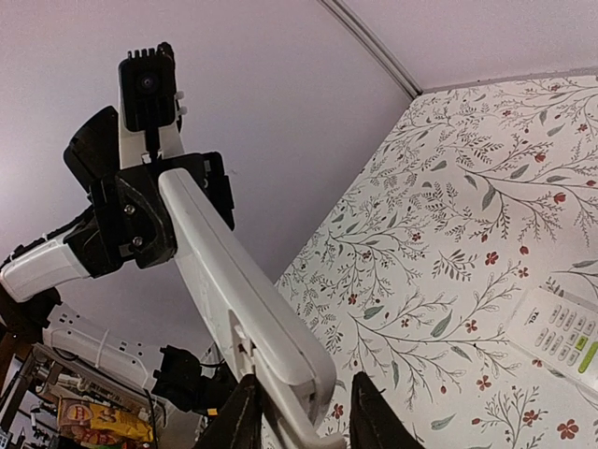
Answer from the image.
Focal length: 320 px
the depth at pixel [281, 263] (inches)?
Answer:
Roughly 27.9in
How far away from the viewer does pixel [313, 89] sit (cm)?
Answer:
Roughly 65.3cm
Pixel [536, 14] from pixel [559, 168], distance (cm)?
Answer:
Roughly 25.3cm
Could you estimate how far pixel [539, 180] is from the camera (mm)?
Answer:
Roughly 301mm
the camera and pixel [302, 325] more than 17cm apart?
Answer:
Nope
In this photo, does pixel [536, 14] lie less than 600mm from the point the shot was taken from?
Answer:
Yep
